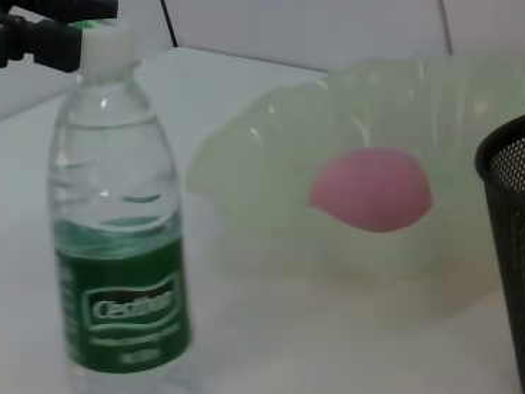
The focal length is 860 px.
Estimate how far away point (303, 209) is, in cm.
42.2
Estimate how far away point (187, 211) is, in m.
0.589
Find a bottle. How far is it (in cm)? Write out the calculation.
Position in the image: (114, 189)
Edges: (53, 226), (179, 216)
Apparent size = √((179 − 53)² + (226 − 216)²) = 126 px
Actual size ≈ 5.4 cm
Distance = focal length × actual size ÷ apparent size = 860 × 5.4 ÷ 126 = 36.9 cm
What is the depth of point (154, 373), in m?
0.371
